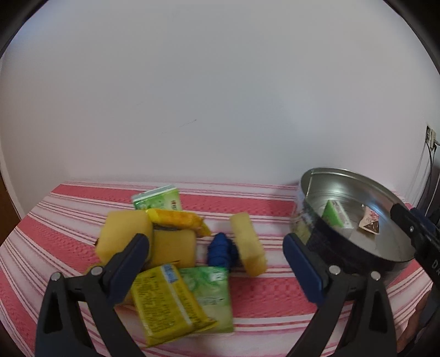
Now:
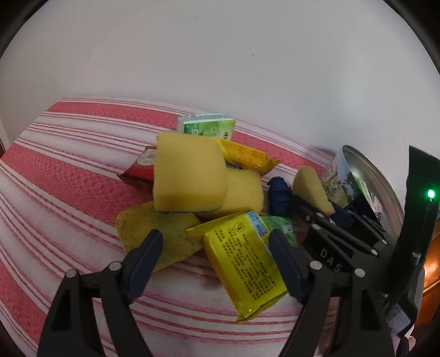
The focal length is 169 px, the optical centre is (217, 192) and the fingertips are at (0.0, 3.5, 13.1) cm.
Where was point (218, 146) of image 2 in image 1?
[149, 216]
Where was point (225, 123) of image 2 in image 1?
[168, 193]
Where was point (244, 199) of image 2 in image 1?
[173, 254]
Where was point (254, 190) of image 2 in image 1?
[184, 246]
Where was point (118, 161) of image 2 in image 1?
[99, 234]
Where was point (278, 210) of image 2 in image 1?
[216, 261]
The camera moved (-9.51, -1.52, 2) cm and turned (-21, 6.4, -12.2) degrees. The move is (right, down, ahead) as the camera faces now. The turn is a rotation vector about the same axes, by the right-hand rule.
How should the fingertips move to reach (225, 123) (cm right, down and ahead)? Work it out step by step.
In image 1: (168, 193)
Lens distortion: small
With the camera's turn undone = (168, 193) rotated by (21, -6.4, 12.2) degrees = (150, 113)
Parallax in x = 150 - 225 = -75 px
Pixels from centre = 150 - 217 = -67 px
Depth = (focal length * move right - pixels from centre * move ahead) / parallax = (169 * (-9.51) - (-67) * 2) / (-75) = (-1607.19 - (-134)) / (-75) = -1473.19 / (-75) = 19.6 cm
Right of the camera ~ 1.0 cm
Down from the camera ~ -8.6 cm
From the fingertips = (right, down, depth) - fingertips = (1.0, -8.6, 19.6) - (0.0, 3.5, 13.1) = (1.0, -12.1, 6.5) cm
Between the fingers? no
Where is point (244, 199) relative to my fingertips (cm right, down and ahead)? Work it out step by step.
In image 1: (173, 254)
Lens distortion: small
With the camera's turn undone = (173, 254) rotated by (21, -6.4, 12.2) degrees = (149, 179)
Parallax in x = 149 - 244 = -95 px
Pixels from centre = 149 - 217 = -68 px
Depth = (focal length * move right - pixels from centre * move ahead) / parallax = (169 * (-9.51) - (-68) * 2) / (-95) = (-1607.19 - (-136)) / (-95) = -1471.19 / (-95) = 15.5 cm
Right of the camera = (x - centre x) * depth / focal length = (244 - 217) * 15.5 / 169 = 2.5 cm
Down from the camera = (y - centre y) * depth / focal length = (199 - 192) * 15.5 / 169 = 0.6 cm
From the fingertips = (right, down, depth) - fingertips = (2.5, 0.6, 15.5) - (0.0, 3.5, 13.1) = (2.5, -2.9, 2.4) cm
Between the fingers? no
